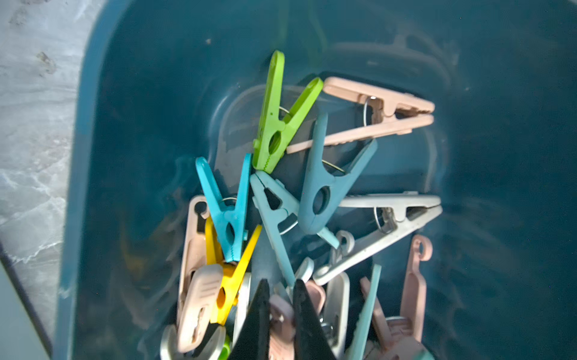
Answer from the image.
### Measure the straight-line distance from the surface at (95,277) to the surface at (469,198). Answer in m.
About 0.160 m

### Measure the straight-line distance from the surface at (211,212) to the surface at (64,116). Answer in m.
About 0.109 m

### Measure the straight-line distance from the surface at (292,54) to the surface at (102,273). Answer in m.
About 0.119 m

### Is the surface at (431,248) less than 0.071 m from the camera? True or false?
False

